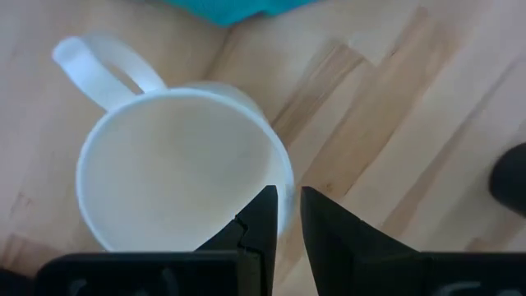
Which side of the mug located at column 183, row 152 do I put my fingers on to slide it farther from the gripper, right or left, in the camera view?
right
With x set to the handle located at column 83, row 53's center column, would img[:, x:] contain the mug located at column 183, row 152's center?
yes
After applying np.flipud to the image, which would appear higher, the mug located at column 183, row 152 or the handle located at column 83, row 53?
the mug
